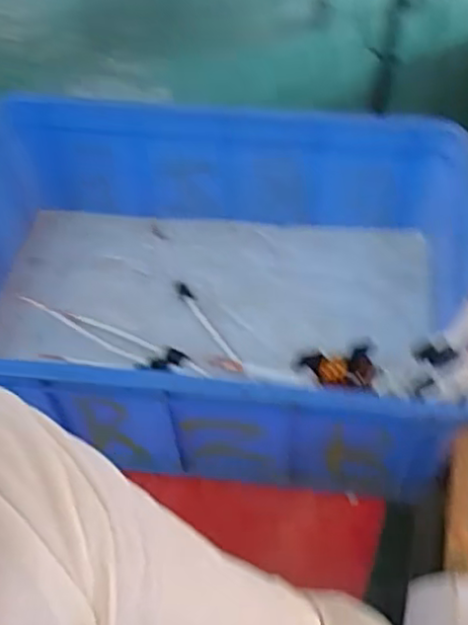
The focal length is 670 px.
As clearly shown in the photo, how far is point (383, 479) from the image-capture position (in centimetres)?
70.8

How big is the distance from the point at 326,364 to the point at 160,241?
13.70 inches

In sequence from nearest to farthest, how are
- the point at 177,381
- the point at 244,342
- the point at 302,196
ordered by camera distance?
the point at 177,381 → the point at 244,342 → the point at 302,196

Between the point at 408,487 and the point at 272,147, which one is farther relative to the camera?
the point at 272,147

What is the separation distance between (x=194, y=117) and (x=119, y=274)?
0.766 feet

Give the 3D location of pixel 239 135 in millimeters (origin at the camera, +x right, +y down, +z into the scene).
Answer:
(8, -224, 863)

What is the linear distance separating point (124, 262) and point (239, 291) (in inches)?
6.69

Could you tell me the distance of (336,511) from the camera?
732 millimetres

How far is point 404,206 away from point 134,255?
0.38 metres

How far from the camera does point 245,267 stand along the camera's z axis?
0.94 meters

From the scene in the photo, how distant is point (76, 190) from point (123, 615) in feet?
2.58

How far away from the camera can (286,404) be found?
1.983 ft

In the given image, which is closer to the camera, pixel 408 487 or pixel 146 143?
pixel 408 487

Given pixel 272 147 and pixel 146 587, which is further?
pixel 272 147

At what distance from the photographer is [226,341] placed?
2.780ft

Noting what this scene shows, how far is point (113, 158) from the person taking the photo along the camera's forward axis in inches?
36.71

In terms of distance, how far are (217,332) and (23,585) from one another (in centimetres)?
62.8

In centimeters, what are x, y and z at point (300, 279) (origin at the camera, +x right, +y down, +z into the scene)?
(9.1, -4.4, 90.8)

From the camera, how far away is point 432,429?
592 millimetres

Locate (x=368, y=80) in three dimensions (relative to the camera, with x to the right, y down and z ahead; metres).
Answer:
(0.494, -0.847, 2.473)

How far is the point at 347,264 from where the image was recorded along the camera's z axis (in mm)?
919

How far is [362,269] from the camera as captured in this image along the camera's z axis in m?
0.91

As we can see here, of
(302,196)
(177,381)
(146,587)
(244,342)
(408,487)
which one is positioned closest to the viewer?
(146,587)
